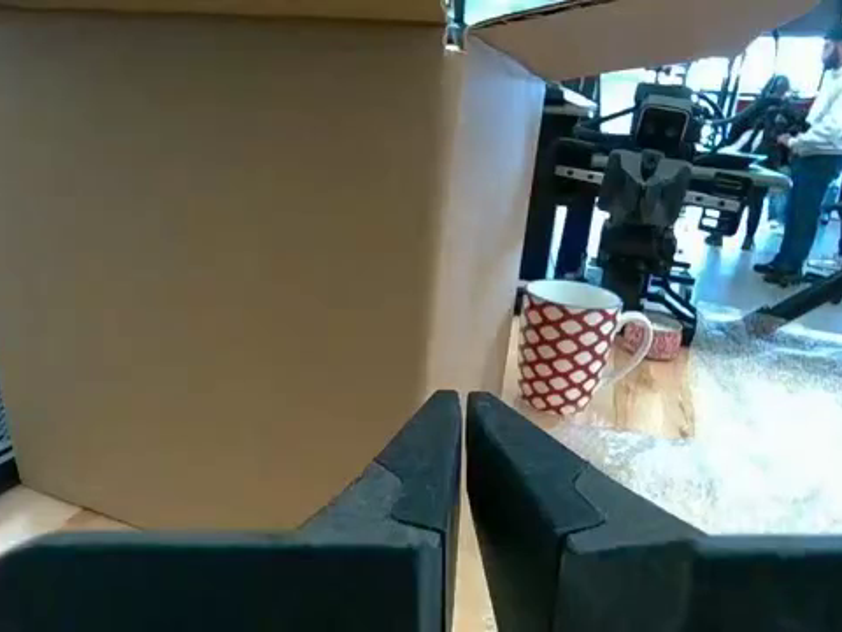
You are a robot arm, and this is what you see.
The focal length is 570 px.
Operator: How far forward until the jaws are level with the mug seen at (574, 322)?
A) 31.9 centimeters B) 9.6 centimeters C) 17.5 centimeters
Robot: A)
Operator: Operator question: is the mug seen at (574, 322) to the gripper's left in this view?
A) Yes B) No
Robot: B)
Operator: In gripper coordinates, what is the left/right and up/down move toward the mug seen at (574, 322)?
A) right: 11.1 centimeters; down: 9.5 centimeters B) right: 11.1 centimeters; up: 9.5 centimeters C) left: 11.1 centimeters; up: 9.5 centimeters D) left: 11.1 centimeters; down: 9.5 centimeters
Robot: A)
